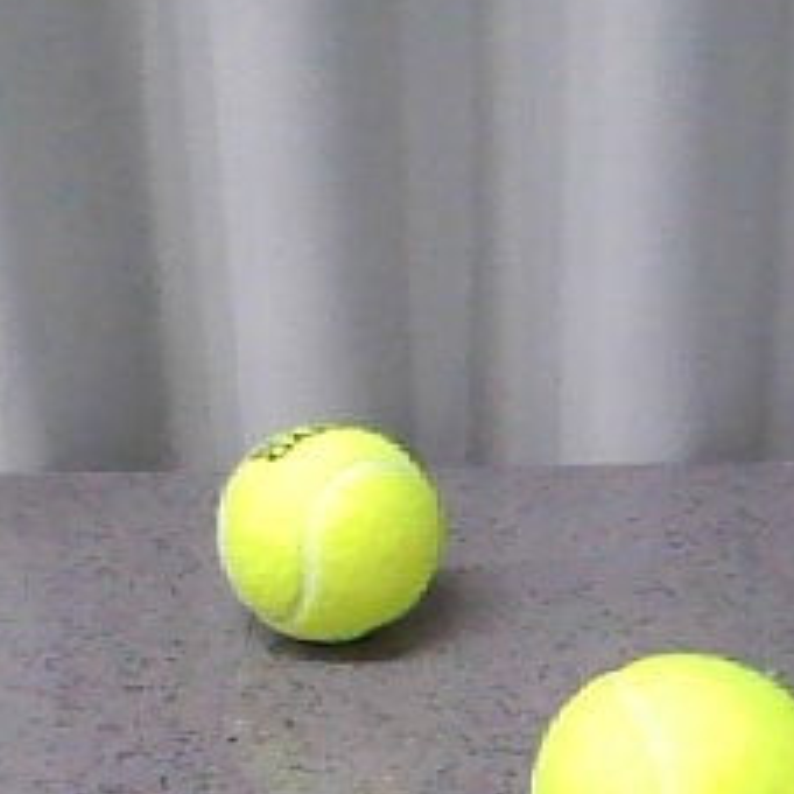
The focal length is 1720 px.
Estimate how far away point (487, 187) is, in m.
0.660
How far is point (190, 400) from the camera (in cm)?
70.2
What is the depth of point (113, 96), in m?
0.653
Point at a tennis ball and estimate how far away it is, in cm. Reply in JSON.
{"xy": [687, 788], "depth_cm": 35.1}
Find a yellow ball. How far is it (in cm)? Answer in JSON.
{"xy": [330, 515], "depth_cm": 50.1}
